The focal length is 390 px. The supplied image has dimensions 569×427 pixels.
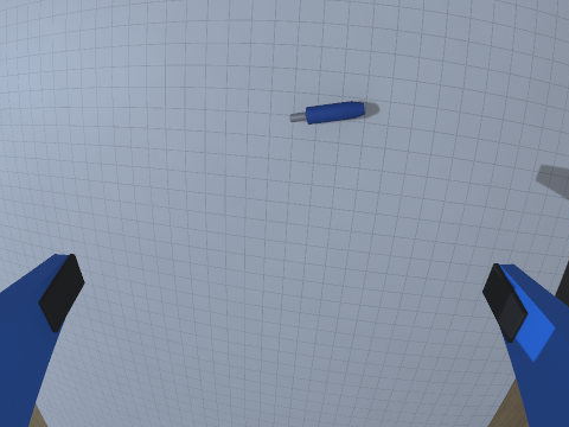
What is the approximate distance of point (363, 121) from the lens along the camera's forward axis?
24.0 centimetres

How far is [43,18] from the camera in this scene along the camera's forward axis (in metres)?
0.25

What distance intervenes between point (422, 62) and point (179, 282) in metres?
0.25

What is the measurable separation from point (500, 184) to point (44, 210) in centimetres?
37.7

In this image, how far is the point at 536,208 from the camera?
23.6 centimetres

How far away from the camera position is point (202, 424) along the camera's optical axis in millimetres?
389

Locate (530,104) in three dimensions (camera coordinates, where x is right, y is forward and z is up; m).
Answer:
(0.159, 0.213, 0.070)

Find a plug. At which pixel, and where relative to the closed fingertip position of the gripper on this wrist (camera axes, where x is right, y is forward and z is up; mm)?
(330,113), offset (28, 135, 76)

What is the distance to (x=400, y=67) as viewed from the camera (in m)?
0.22

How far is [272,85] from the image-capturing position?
241 millimetres

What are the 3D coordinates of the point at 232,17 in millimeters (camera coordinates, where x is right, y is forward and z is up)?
(-33, 228, 125)

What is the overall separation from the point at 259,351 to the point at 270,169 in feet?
0.54

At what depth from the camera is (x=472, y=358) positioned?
11.51 inches

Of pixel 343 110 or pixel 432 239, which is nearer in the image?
pixel 343 110

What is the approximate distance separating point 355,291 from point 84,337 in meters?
0.29

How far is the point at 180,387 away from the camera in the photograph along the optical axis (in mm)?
369

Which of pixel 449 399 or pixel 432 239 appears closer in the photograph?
pixel 432 239

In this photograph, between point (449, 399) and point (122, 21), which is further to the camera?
point (449, 399)
